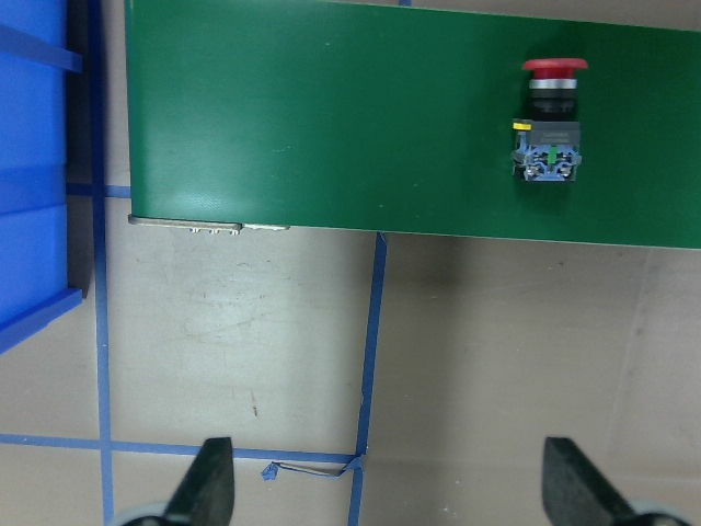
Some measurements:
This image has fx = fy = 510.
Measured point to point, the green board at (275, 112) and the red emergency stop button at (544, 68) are 18.3 cm apart.
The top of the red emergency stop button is 8.1 cm above the work surface.
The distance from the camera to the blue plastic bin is 33.7 cm.
